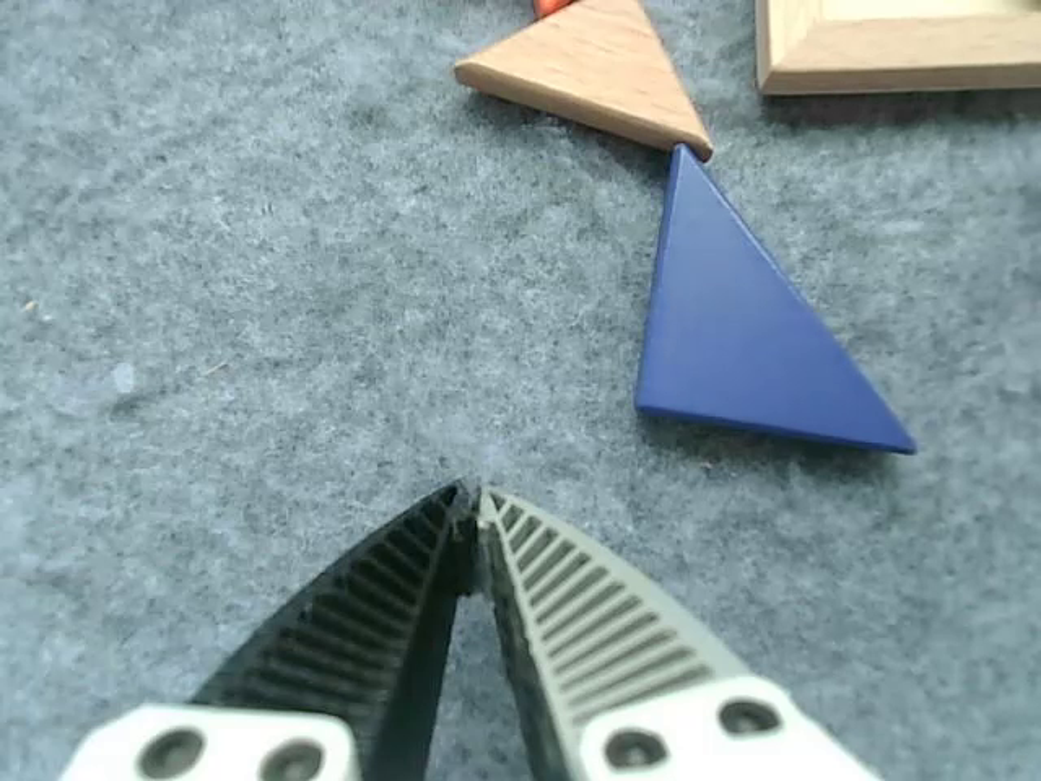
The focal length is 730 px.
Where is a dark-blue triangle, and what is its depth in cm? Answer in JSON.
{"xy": [739, 353], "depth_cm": 12.2}
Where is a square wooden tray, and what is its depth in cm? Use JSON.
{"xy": [818, 44], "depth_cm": 12.6}
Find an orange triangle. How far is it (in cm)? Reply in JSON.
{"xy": [591, 64], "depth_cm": 12.7}
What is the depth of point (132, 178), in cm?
14.1
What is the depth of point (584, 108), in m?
0.128
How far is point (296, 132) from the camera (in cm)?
13.9
